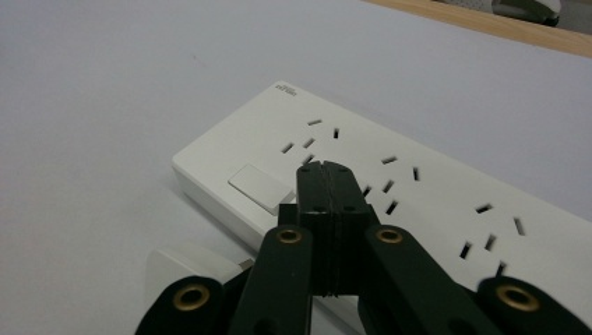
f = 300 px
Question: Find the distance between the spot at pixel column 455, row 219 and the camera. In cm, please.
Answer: The spot at pixel column 455, row 219 sits about 12.2 centimetres away.

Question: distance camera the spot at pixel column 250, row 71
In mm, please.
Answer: Close to 237 millimetres.

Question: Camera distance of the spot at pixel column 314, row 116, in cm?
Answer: 16.4 centimetres or so.

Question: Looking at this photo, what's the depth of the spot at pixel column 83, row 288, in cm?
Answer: Estimated at 13.2 centimetres.

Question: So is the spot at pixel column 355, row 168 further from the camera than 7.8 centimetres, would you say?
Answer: yes

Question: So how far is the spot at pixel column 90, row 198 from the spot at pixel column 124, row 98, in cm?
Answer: Roughly 8.9 centimetres.

